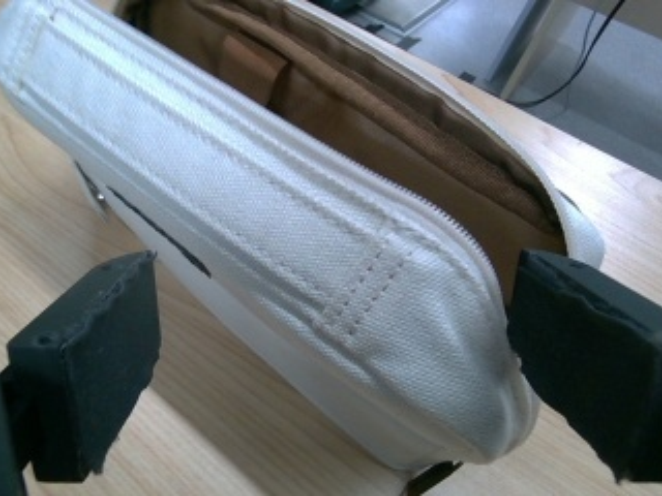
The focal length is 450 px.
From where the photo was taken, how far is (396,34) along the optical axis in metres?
1.62

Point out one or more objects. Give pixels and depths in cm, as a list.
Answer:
- pouch [274, 226]: 9.7 cm

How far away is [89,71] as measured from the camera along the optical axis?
140 millimetres

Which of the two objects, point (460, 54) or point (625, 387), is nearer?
point (625, 387)

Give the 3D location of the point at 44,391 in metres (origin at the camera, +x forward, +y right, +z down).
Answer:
(0.060, -0.040, 0.020)

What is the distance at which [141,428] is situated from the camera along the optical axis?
0.539ft

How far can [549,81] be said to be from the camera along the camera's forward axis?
1551mm

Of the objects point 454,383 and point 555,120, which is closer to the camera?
point 454,383

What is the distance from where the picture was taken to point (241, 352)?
188 millimetres

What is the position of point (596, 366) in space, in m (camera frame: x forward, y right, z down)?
(0.074, 0.042, 0.019)

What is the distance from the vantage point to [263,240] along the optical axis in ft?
0.32

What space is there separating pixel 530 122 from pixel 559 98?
4.769 ft

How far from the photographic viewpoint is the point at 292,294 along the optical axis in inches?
3.76

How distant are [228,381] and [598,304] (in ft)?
0.47

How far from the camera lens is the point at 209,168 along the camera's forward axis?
0.352ft

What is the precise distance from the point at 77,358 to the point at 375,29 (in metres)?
1.74

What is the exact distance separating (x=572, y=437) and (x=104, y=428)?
0.19 metres

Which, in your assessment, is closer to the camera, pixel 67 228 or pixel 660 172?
pixel 67 228
